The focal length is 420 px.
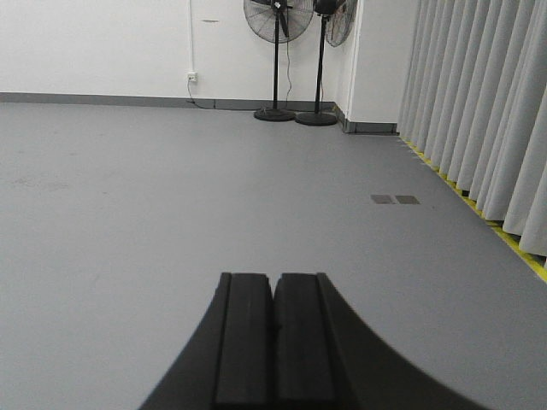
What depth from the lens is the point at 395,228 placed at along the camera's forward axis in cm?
205.0

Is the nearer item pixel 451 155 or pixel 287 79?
pixel 451 155

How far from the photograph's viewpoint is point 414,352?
1341mm

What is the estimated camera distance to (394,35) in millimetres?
3123

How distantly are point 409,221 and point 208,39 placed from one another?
102.06 inches

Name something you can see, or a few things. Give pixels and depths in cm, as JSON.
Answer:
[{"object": "floor plate", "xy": [395, 198], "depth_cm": 235.6}]

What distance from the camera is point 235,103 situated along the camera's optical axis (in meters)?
4.034

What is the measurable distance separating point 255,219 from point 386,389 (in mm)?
1989

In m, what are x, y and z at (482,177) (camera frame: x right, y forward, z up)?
(1.047, 2.131, 0.069)

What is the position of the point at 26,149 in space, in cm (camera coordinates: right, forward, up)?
(-167.0, 288.7, 28.5)

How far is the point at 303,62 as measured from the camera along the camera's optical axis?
3.859m

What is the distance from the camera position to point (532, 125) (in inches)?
70.63

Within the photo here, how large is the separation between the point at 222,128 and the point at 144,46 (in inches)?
45.10

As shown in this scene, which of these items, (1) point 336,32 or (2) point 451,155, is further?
(1) point 336,32

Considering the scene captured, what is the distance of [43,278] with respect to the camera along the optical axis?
1612 millimetres

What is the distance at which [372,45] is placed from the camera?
3.158m

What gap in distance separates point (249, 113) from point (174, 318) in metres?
2.772

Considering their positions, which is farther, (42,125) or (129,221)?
(42,125)
